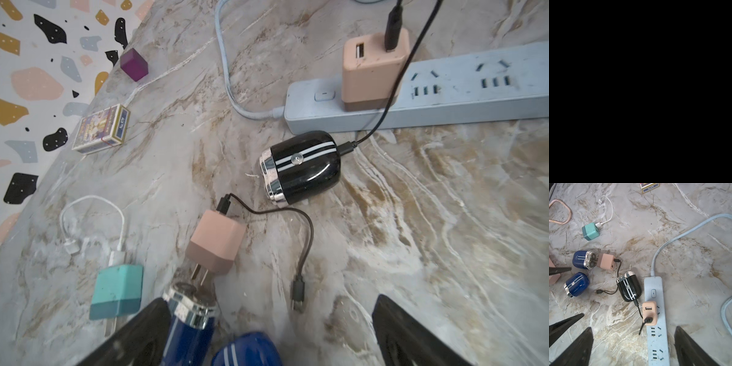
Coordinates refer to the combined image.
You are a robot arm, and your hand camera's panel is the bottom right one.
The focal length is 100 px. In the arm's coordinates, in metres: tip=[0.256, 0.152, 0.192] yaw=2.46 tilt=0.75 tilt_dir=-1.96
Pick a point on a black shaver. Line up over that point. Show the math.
Black shaver: at (628, 288)
Where the gripper would land: (648, 317)
Offset right in the image ≈ -0.052 m
Offset up in the image ≈ 0.056 m
Image right, in the arm's axes = (cos(yaw), sin(yaw)) = (cos(2.46), sin(2.46)) = (-0.777, 0.630)
Image up, in the arm's axes = (-sin(yaw), cos(yaw)) = (-0.630, -0.777)
Move = offset right * image right + offset up * image up = -0.052 * (-0.777, 0.630) + 0.056 * (-0.630, -0.777) = (0.005, -0.076) m
New position = tip + move = (0.256, 0.152) + (0.005, -0.076) = (0.261, 0.076) m
Length of the move = sqrt(0.005^2 + (-0.076)^2) = 0.076 m
Already lined up (within 0.02 m)? 0.076 >= 0.02, so no
